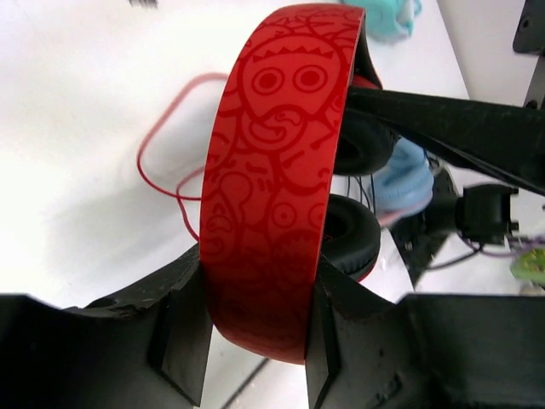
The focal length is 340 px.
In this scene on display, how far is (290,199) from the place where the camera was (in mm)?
95

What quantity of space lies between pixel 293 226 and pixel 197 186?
0.867 ft

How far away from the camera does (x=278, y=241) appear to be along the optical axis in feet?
0.321

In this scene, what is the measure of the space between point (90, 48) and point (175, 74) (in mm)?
77

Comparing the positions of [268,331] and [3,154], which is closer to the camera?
[268,331]

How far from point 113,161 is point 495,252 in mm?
775

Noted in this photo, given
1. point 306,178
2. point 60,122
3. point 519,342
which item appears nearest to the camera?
point 519,342

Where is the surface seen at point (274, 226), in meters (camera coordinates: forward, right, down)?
(0.097, 0.001, 0.005)

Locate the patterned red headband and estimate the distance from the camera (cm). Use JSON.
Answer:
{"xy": [268, 188], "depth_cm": 9.6}

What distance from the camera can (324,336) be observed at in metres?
0.075

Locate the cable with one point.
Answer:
[140, 153]

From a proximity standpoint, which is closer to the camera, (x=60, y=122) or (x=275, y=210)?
(x=275, y=210)

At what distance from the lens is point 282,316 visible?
0.348 feet

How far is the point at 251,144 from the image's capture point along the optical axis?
0.098 m

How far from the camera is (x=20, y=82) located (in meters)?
0.263

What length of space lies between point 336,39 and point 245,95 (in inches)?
1.33

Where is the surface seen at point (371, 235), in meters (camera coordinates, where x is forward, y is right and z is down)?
(0.213, 0.063, 0.018)

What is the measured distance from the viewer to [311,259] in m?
0.097

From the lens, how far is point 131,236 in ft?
1.006
